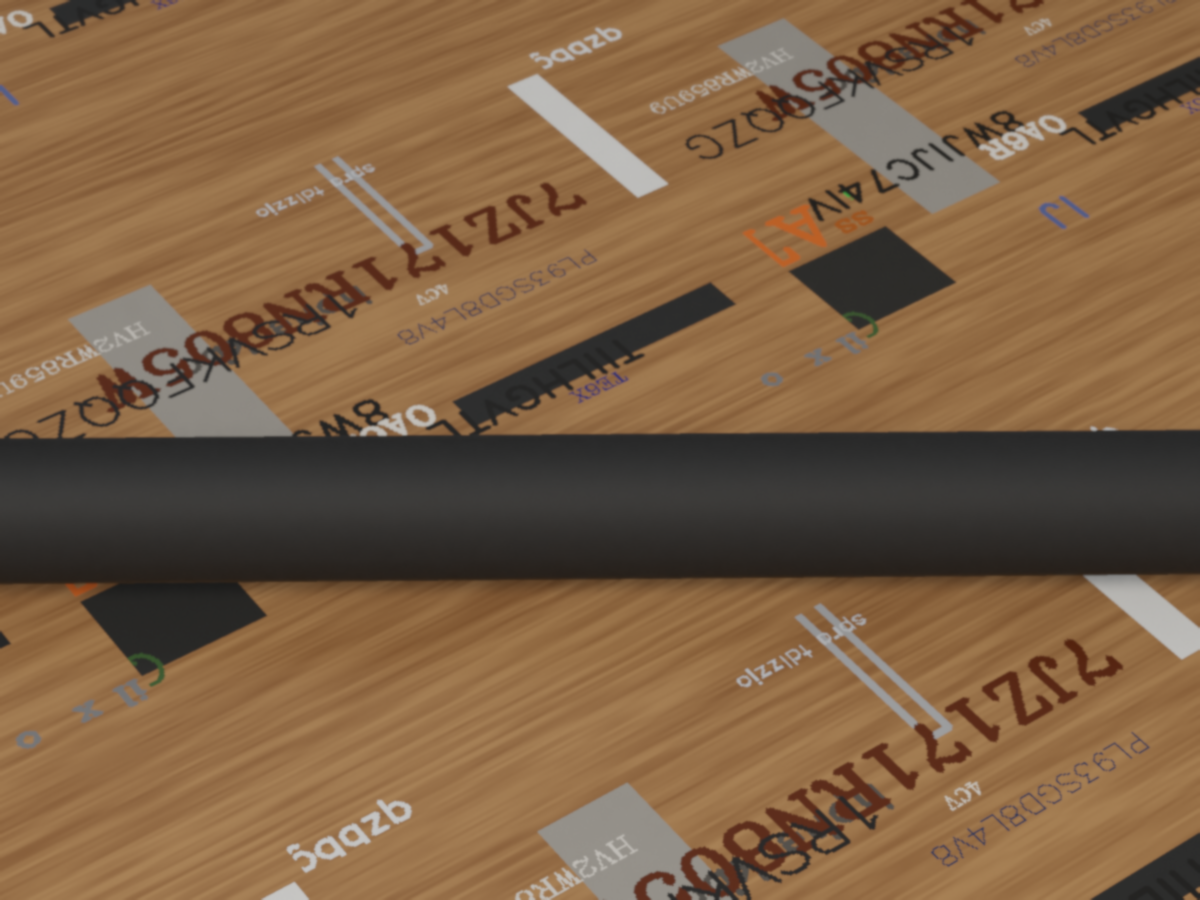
Where along the depth axis is the surface at (9, 487), counting from the camera?
=> about 0.513 metres
Measure the surface at (68, 467) to the surface at (941, 673), straight line.
=> about 0.150 metres
Does the surface at (866, 288) or the surface at (265, 815) sit farther from the camera?
=> the surface at (866, 288)
The surface at (941, 673) and the surface at (968, 209): which is further from the camera?
=> the surface at (968, 209)
Work out how far the surface at (1155, 421) is from the camera's viewpoint.
=> about 0.563 metres
Find the depth of the surface at (68, 467).
=> about 0.514 metres
